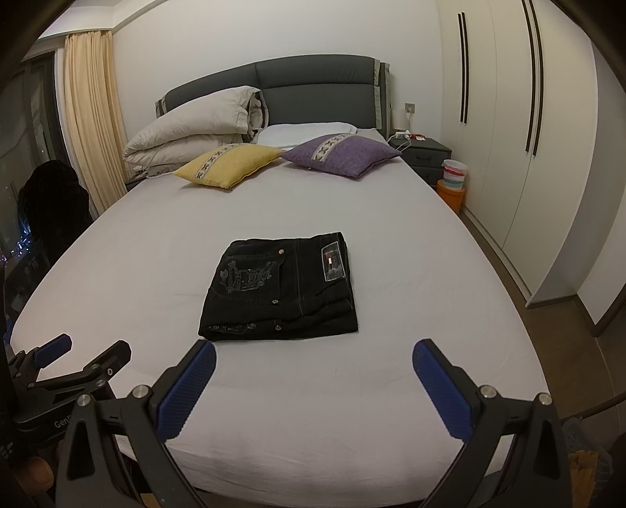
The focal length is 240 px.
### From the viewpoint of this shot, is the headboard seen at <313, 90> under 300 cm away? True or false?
True.

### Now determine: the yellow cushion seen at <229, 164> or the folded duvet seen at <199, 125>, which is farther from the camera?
The folded duvet.

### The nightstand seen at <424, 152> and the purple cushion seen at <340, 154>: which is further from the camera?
The nightstand.

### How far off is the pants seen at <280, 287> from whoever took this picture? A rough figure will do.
39 cm.

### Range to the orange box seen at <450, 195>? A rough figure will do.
140 cm.

